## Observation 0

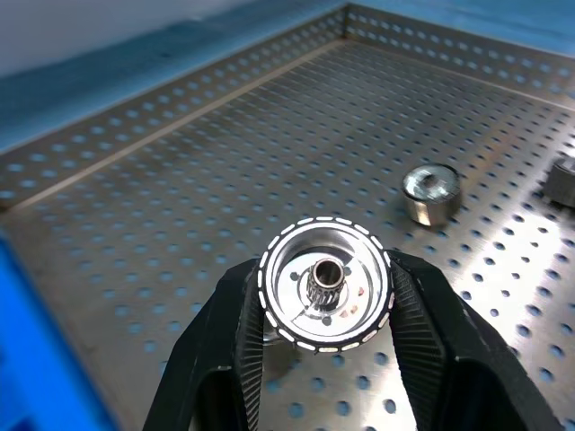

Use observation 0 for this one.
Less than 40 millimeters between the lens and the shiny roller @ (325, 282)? no
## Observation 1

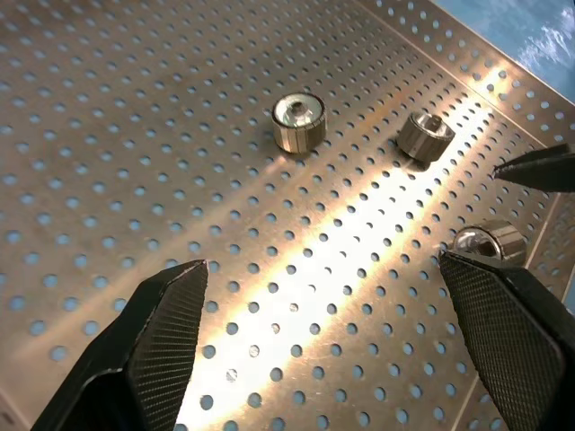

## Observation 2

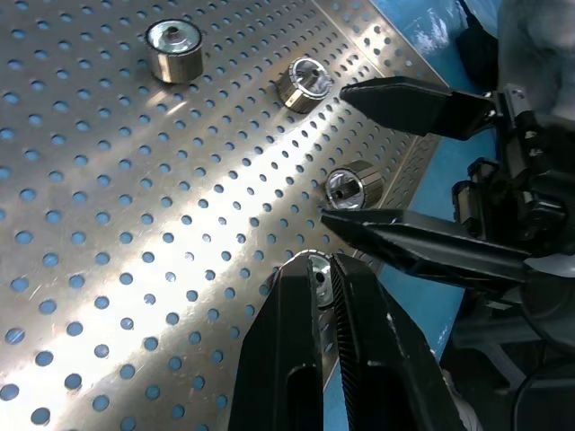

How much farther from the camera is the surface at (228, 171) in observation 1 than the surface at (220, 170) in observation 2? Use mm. 53
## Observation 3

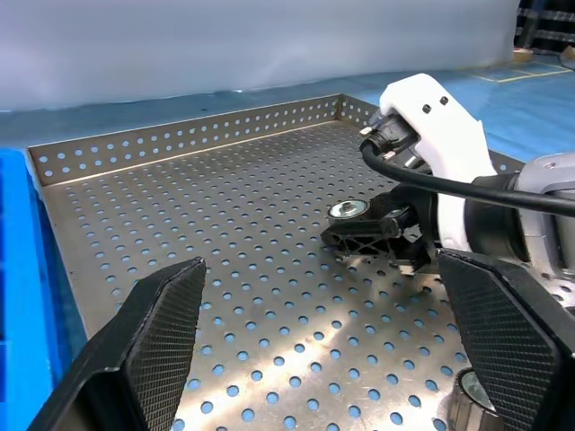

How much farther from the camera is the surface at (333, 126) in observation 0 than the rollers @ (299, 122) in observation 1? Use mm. 96
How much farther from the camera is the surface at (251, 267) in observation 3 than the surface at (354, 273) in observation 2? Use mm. 197
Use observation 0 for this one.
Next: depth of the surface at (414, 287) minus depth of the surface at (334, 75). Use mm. -350
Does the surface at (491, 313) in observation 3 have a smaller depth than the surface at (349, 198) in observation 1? yes
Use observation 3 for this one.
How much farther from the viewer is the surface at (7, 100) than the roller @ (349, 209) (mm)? 165
